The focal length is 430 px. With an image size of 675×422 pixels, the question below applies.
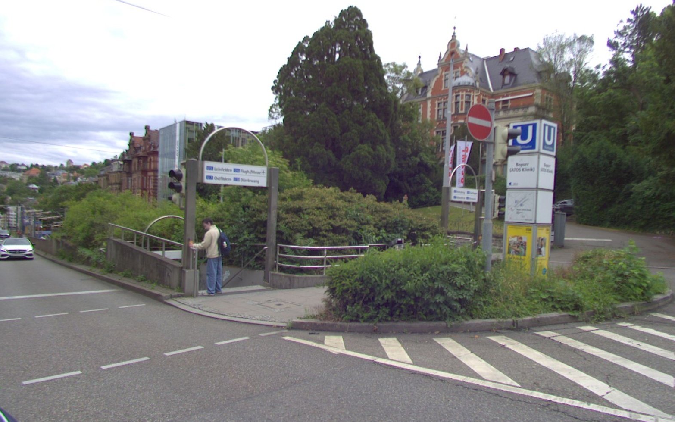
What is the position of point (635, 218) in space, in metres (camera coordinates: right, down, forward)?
(21.15, 0.52, 29.89)

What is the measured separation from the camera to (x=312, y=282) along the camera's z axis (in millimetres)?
10880

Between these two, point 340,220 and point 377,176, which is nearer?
point 340,220

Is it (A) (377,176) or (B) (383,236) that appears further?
(A) (377,176)

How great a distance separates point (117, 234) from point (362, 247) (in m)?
11.7

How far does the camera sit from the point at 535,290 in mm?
7243

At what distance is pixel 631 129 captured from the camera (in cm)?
3640

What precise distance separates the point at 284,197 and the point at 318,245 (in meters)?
2.14

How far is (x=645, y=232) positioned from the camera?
2862 centimetres

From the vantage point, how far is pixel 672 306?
7553 mm

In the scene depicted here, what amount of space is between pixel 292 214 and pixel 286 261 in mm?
1359

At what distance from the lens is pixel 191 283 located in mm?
9737

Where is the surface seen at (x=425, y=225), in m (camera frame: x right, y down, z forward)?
(2.90, 0.47, 14.15)

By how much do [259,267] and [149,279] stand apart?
2969mm

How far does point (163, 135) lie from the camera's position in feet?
253

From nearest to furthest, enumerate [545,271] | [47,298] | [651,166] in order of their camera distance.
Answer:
[545,271] → [47,298] → [651,166]

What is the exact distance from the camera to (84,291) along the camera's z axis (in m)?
11.9

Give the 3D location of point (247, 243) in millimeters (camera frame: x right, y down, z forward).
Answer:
(-2537, 883, 12195)

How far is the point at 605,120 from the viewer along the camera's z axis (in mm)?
44749

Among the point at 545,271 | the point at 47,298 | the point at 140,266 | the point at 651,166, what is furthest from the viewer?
the point at 651,166

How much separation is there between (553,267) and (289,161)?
9592 mm

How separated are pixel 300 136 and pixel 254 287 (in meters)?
30.0
